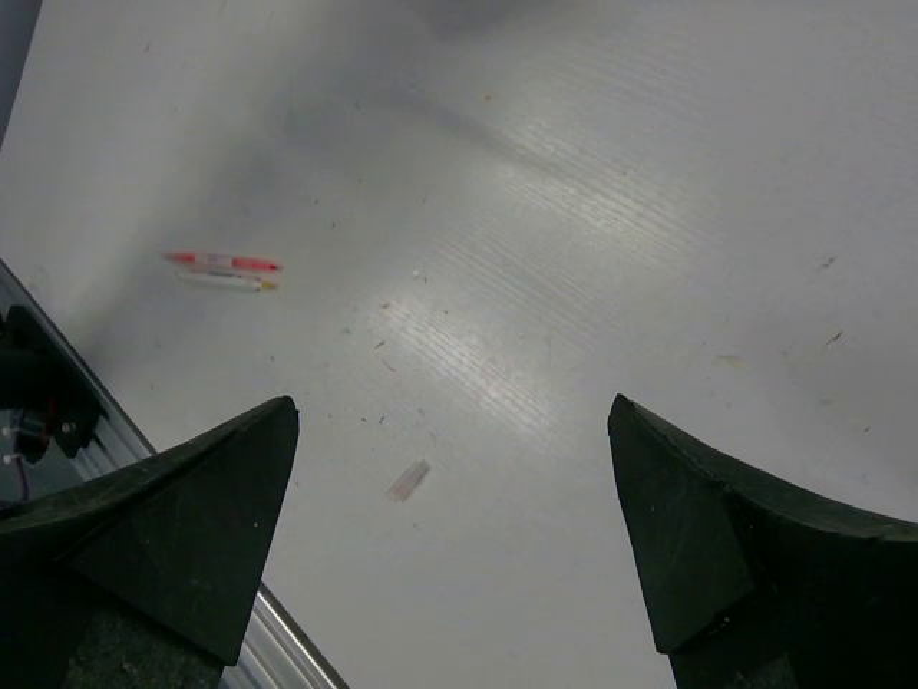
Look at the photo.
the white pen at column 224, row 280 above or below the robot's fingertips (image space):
Above.
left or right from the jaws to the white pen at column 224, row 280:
Left.
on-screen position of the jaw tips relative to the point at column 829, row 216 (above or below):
Below.
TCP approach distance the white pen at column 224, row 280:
25.9 centimeters.
